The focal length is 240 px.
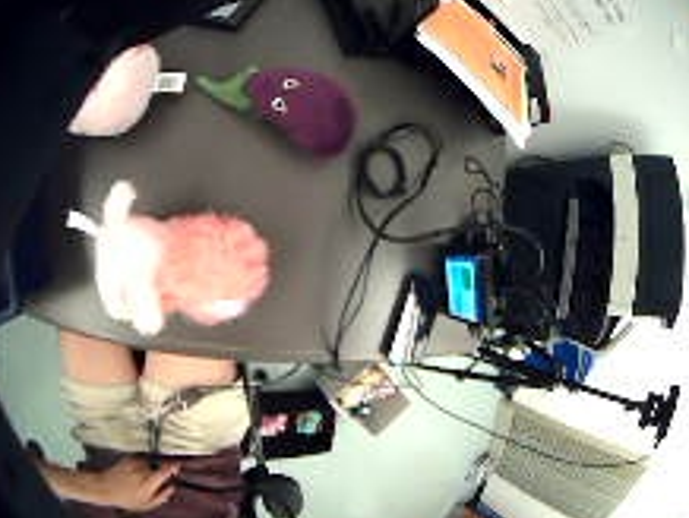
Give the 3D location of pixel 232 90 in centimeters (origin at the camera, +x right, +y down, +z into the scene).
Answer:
(-15.1, -21.9, 25.5)

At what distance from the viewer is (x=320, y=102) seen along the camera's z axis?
0.245 m

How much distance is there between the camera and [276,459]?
2.732 feet

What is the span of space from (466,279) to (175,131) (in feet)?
1.498

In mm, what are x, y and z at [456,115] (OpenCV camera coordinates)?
(224, -299, 410)

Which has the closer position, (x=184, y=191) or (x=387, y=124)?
(x=184, y=191)

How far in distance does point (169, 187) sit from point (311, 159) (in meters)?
0.183

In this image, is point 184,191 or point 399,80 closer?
point 184,191

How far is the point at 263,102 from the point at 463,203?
0.386 m

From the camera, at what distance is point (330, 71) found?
0.306 meters

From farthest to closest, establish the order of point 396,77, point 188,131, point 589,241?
point 589,241
point 396,77
point 188,131

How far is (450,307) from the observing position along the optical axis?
39.8cm

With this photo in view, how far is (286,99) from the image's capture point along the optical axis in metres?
0.232

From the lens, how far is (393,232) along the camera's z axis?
366 millimetres

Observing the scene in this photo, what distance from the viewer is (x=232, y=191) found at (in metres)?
0.272

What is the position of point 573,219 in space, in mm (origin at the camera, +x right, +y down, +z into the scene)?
(743, -134, 559)

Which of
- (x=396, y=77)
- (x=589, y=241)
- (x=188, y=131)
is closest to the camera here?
(x=188, y=131)

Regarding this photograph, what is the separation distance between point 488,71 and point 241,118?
1.386ft

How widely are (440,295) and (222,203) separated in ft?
1.224

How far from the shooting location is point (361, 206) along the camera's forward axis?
0.312 m

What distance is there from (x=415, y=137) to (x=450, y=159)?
0.291 ft

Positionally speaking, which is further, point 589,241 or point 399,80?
point 589,241

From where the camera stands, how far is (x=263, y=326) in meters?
0.295
